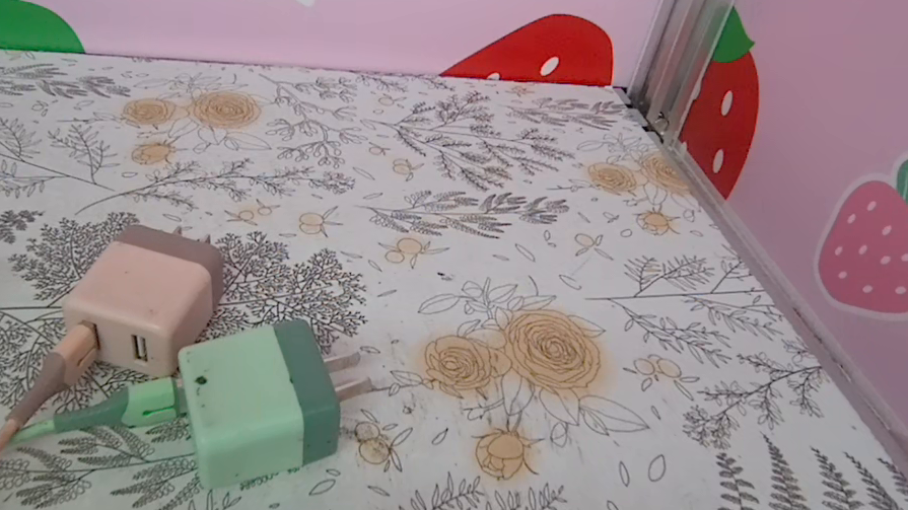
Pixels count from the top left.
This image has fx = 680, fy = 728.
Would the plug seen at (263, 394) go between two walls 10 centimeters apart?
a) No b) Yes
b)
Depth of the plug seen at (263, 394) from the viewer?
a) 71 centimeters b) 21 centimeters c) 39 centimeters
b)
